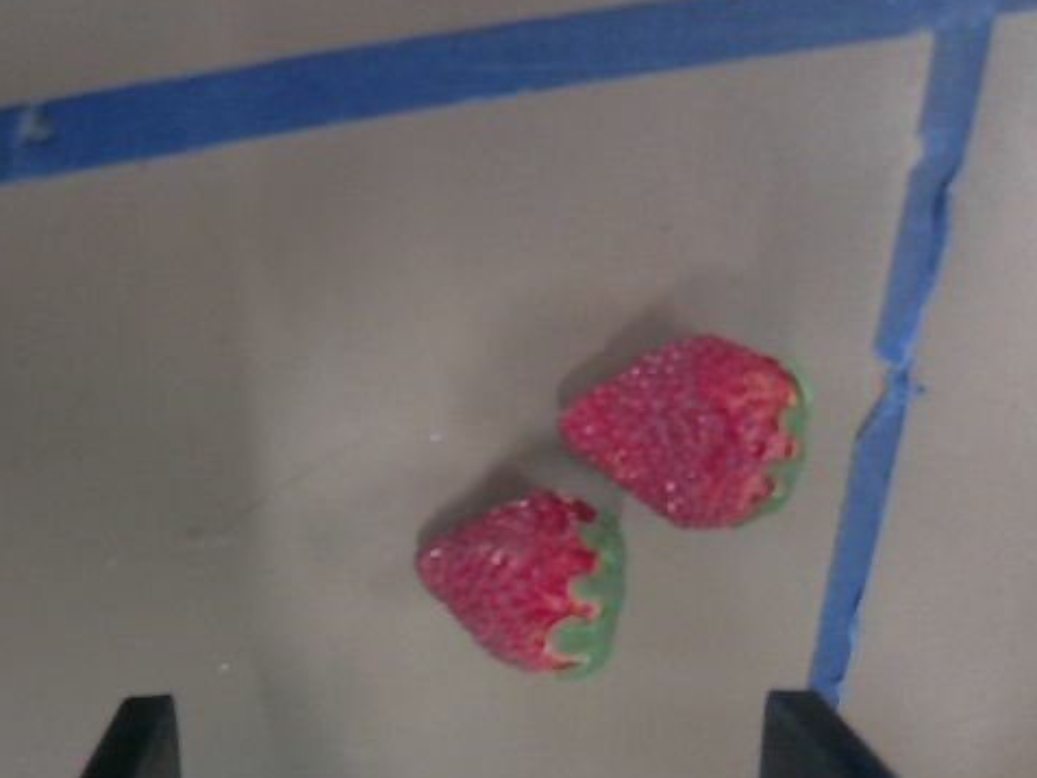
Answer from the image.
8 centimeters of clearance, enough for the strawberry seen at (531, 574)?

yes

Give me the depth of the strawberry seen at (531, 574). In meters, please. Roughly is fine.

approximately 0.16 meters

